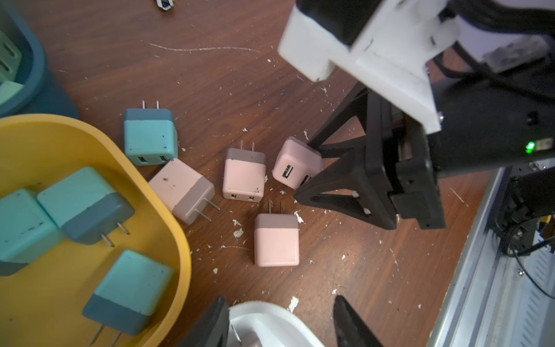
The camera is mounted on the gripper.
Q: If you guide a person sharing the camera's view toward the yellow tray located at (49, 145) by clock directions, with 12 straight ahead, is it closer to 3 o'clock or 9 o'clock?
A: 9 o'clock
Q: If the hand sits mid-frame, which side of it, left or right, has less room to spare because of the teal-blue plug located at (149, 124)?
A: left
